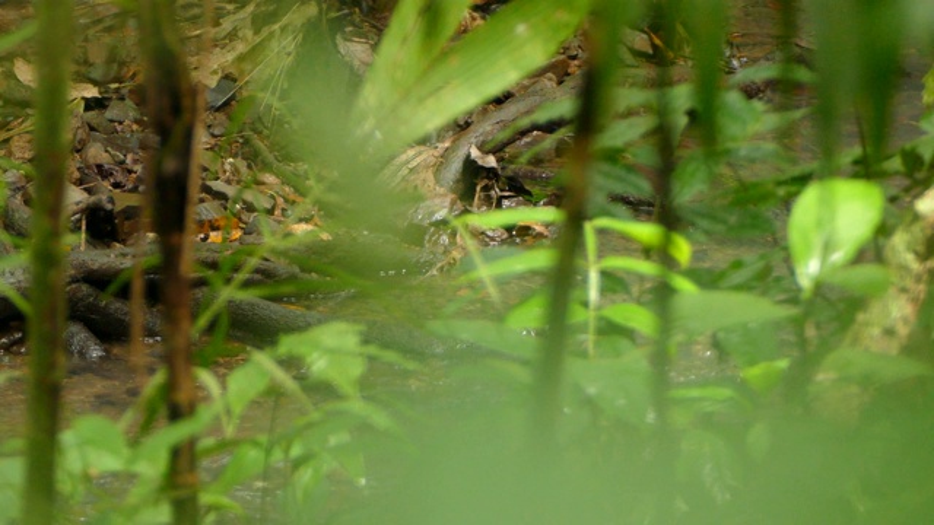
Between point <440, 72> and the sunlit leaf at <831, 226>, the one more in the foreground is point <440, 72>.
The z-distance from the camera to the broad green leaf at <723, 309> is one hundred eighty centimetres.
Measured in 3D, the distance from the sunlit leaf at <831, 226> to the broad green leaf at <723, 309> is twenty-one centimetres.
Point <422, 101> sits one hundred sixty-three centimetres from the camera.
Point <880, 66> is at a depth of one hundred thirty-seven centimetres.
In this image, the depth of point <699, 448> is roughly one hundred ninety-five centimetres.
